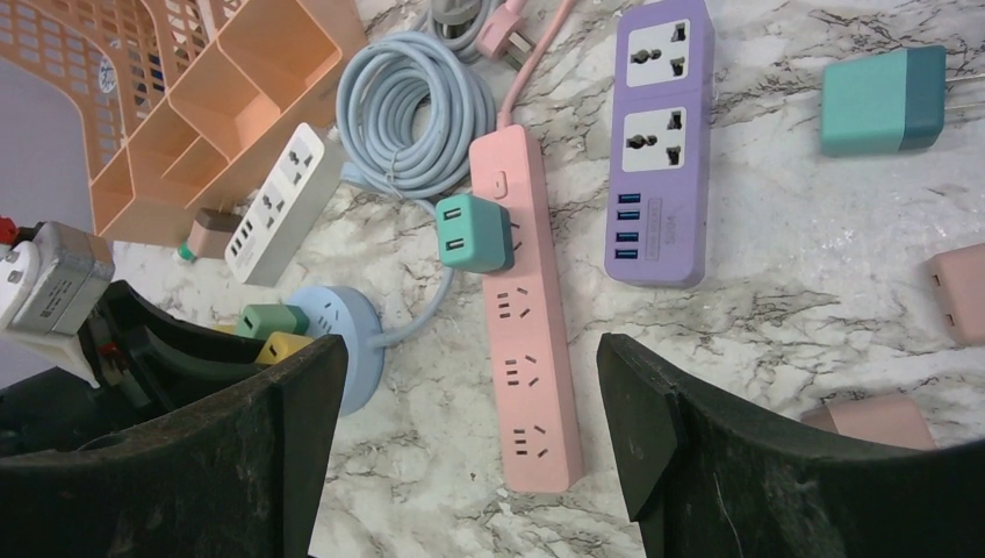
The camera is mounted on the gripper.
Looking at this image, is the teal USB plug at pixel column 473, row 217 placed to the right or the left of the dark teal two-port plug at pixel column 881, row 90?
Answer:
Left
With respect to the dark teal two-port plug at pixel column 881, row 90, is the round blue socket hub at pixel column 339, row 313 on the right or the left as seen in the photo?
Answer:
Left
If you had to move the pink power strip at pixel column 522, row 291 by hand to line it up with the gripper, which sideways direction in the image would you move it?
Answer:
Left
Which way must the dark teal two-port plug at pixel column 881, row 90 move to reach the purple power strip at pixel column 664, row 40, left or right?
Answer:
Left
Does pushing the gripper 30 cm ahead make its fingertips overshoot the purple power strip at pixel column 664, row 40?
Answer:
Yes
